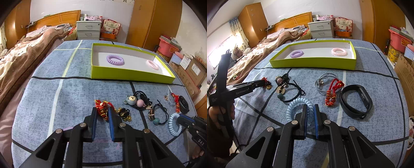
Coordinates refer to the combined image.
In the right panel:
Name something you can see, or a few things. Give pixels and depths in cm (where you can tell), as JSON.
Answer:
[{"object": "lime-green tray", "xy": [314, 63], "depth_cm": 20.2}, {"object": "black wristband", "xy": [355, 100], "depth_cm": 12.7}, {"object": "light blue coil band", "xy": [296, 107]}, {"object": "purple coil band", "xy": [297, 53]}, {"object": "grey cord", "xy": [321, 81]}, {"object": "red beaded bracelet", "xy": [332, 93]}]

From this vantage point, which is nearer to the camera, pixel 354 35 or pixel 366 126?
pixel 366 126

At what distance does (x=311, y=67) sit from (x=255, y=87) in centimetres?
16.2

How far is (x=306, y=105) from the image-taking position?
113 mm

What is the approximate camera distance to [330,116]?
121 mm

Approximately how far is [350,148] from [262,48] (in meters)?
1.487

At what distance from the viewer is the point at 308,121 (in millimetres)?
114

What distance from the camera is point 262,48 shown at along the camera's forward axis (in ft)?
3.318

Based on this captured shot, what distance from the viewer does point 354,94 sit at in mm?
136

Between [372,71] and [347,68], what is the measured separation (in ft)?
0.241

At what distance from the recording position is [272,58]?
0.267m

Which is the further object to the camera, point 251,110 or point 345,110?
point 251,110

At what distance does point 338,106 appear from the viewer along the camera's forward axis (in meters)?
0.129

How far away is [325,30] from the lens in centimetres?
107.2

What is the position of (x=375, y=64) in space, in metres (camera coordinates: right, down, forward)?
(0.201, -0.070, 0.174)

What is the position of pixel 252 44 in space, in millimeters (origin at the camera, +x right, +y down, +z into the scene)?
(-1845, -1366, 1799)

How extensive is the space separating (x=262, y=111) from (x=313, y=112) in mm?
120

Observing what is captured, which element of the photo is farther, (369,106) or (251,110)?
(251,110)
